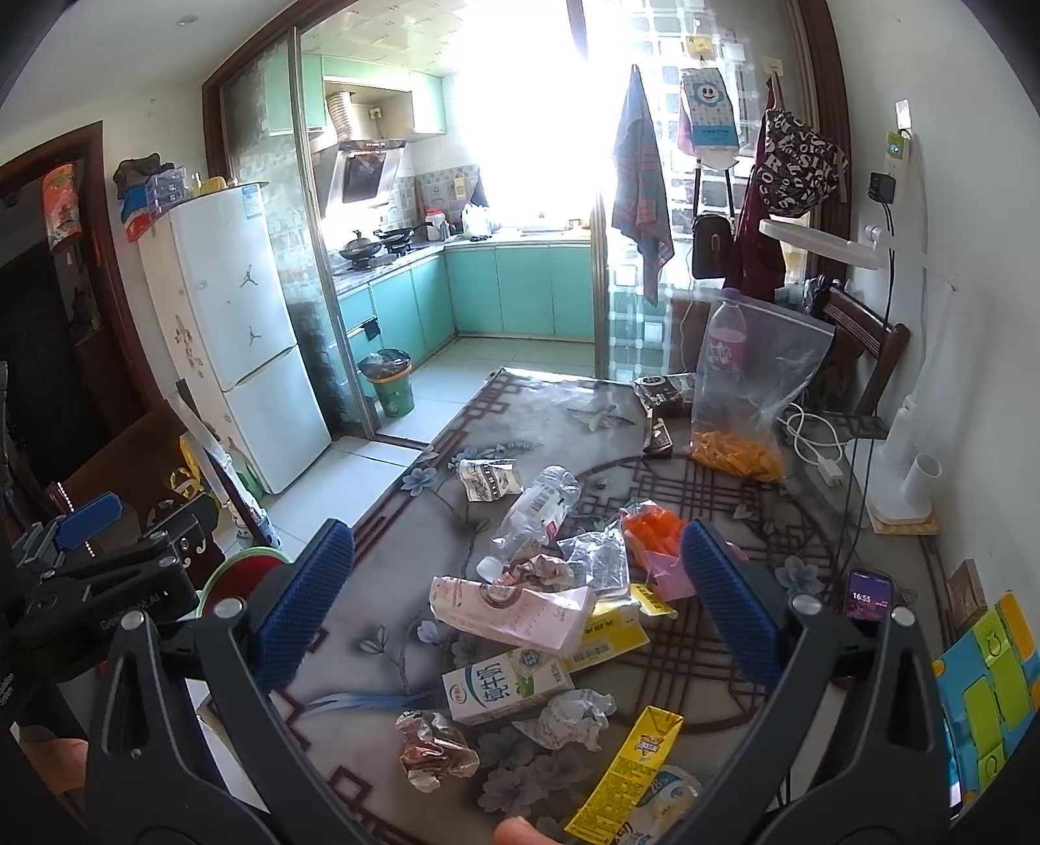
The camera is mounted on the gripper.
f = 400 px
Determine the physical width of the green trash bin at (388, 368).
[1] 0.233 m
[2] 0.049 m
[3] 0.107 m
[1]
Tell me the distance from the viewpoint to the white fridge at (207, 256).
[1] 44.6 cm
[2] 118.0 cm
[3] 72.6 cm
[2]
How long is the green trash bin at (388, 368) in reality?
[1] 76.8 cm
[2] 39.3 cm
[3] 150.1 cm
[2]
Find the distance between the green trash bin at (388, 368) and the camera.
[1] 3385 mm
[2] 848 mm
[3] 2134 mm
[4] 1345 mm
[3]
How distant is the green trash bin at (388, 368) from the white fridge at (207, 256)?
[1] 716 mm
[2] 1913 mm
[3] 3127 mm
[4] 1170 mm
[4]
